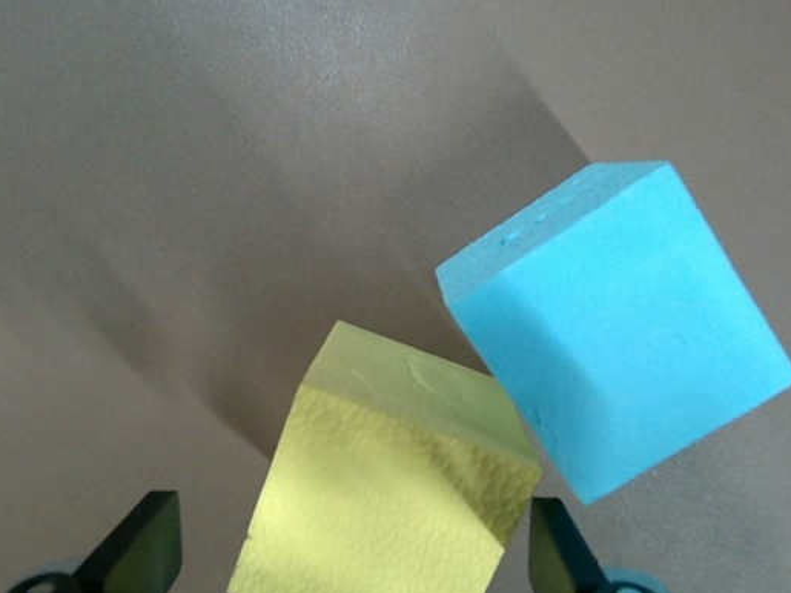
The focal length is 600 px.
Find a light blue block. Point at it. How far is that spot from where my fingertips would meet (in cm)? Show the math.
Where the fingertips would meet: at (356, 526), depth ≈ 16.4 cm
Light blue block: at (605, 306), depth ≈ 13.0 cm
Ahead = object depth − fingertip depth = 13.0 − 16.4 = -3.4 cm
Right of the fingertips ≈ 5.7 cm
Down from the fingertips ≈ -6.1 cm
Total distance = √(ahead² + right² + down²) = √((-3.4)² + 5.7² + (-6.1)²) = 9.0 cm
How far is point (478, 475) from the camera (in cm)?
13.7
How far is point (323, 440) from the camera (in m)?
0.136
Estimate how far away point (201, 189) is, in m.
0.190
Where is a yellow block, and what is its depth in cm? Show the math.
Position in the image: (404, 475)
Opposite edges: (276, 455), (509, 537)
Apparent size = √((509 − 276)² + (537 − 455)²) = 247 px
True size ≈ 5.8 cm
Distance = focal length × true size / apparent size = 600 × 5.8 / 247 = 14.1 cm
